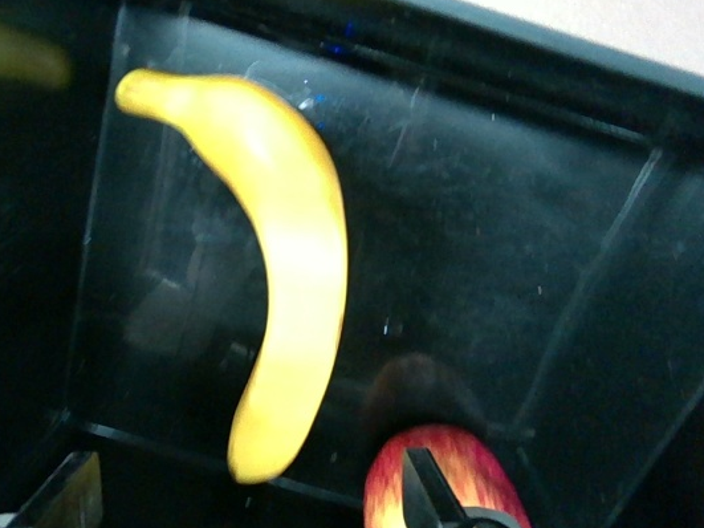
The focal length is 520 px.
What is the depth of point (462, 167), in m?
0.214
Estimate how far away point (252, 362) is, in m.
0.256
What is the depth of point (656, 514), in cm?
25.1
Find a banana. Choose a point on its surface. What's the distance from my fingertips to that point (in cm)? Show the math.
Where the fingertips would meet: pixel (254, 461), depth: about 16.4 cm
Banana: pixel (276, 288), depth: about 19.8 cm
Forward = object depth - fingertip depth = 19.8 - 16.4 = 3.4 cm
Right of the fingertips: about 0.6 cm
Down from the fingertips: about -5.4 cm
Total distance = sqrt(forward^2 + right^2 + down^2) = sqrt(3.4^2 + 0.6^2 + (-5.4)^2) = 6.4 cm
